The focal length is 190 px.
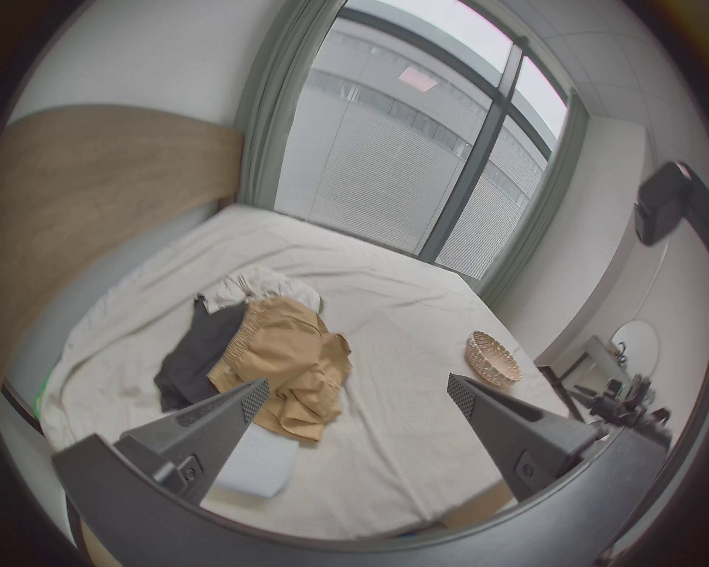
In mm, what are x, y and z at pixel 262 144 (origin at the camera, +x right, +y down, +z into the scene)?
(-562, -854, 946)

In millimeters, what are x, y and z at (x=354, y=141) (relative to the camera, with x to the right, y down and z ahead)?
(6, -990, 1143)

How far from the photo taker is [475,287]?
1.79 m

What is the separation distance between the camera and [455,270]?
1.73m

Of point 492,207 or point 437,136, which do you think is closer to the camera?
point 437,136

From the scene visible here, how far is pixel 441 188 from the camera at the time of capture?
139.7 cm

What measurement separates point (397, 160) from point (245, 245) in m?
1.20

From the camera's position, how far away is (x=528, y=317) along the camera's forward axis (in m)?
1.48

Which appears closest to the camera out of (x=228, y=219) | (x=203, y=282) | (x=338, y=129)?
(x=203, y=282)

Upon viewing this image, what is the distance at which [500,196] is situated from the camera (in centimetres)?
135.2

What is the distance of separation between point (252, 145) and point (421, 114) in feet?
3.93

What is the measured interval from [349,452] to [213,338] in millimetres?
357

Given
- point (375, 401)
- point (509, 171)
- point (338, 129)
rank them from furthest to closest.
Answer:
point (509, 171)
point (338, 129)
point (375, 401)

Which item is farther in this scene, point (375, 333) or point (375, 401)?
point (375, 333)

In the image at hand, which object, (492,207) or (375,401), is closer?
(375,401)

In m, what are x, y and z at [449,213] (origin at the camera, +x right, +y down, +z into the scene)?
(0.801, -0.588, 1.445)

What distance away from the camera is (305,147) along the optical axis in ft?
3.67

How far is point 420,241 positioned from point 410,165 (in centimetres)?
64.7

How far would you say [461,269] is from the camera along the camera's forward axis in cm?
172.7

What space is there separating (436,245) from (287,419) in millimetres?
1617

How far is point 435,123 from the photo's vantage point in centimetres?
110.8

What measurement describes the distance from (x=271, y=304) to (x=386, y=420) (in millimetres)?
367

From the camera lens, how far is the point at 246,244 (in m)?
0.75
